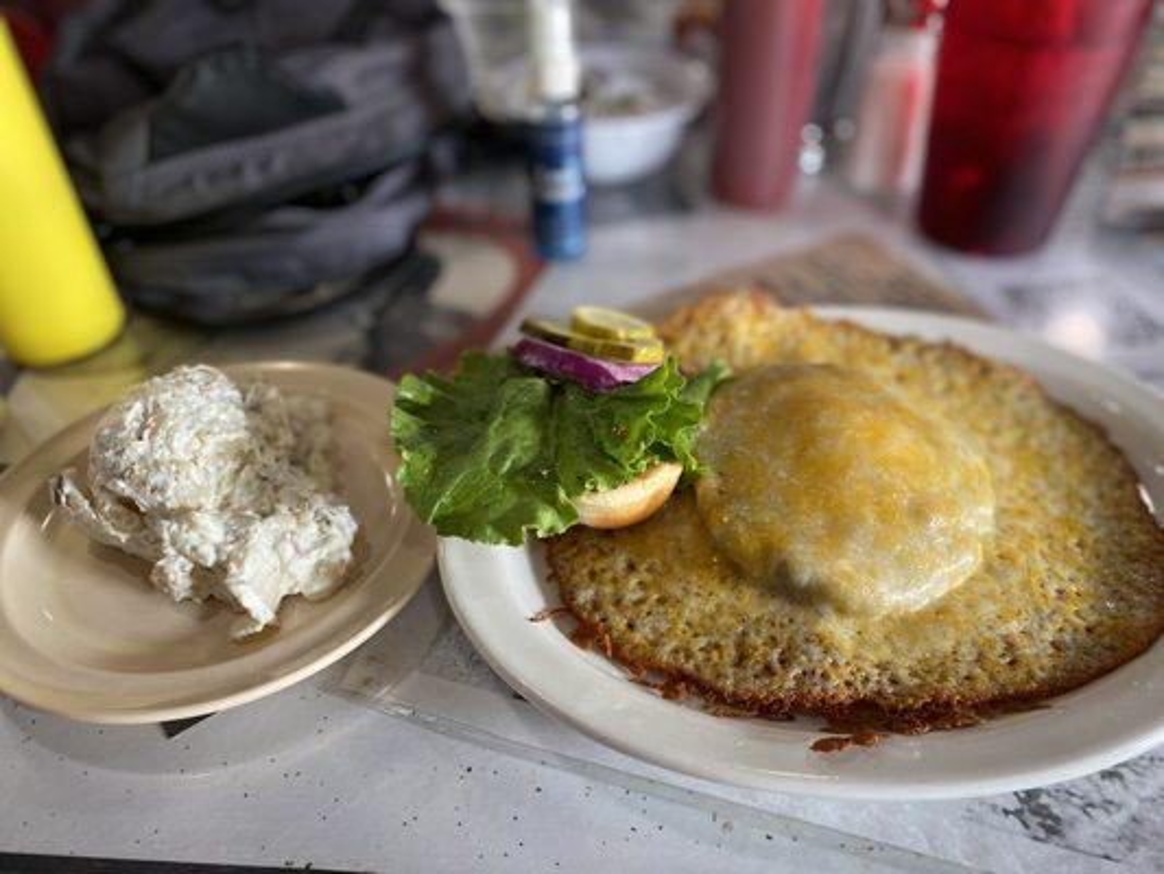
If I'm looking through this camera, how far away is the pickle slice at x=621, y=348 in m? Round it.
0.48 m

Any idea how wide the melted cheese at x=841, y=490 is in m? Round it.
0.12 m

How long is the white bowl at x=621, y=132 in reality in m? Round it.
0.16 m

